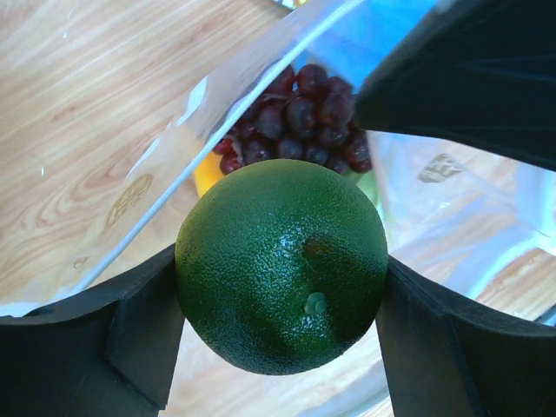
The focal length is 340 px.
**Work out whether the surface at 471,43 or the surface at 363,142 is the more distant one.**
Probably the surface at 363,142.

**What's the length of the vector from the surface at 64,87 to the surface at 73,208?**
Approximately 11.1 centimetres.

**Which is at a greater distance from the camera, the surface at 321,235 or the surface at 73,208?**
The surface at 73,208.

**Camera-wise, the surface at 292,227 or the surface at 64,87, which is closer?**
Looks like the surface at 292,227.

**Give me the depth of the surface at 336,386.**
34.3 centimetres from the camera.

